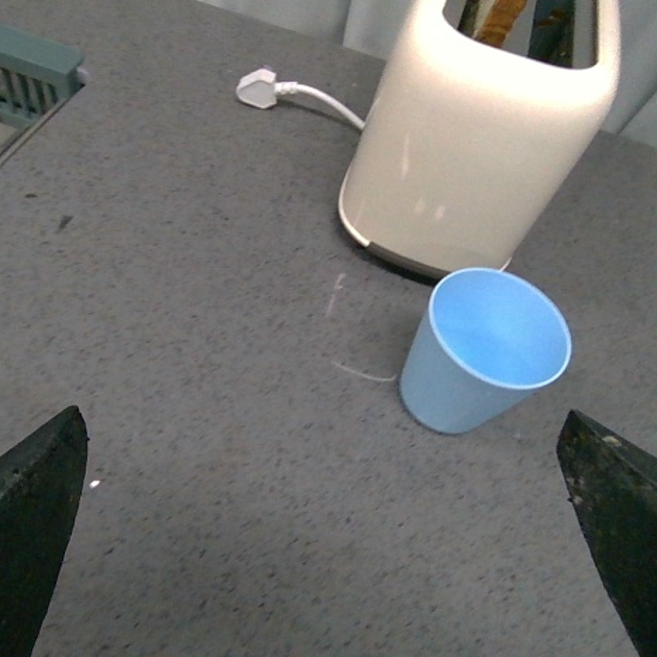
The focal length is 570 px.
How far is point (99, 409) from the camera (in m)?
0.33
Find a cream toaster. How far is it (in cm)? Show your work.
Pixel: (491, 121)
Endpoints: (383, 77), (582, 152)
Size in pixels = √((582 − 383)² + (152 − 77)²) = 213 px
Physical size ≈ 12.4 cm
Distance from the camera = focal length × physical size ÷ size in pixels = 570 × 12.4 ÷ 213 = 33.2 cm
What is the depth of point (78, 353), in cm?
34.9
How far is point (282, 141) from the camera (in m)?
0.50
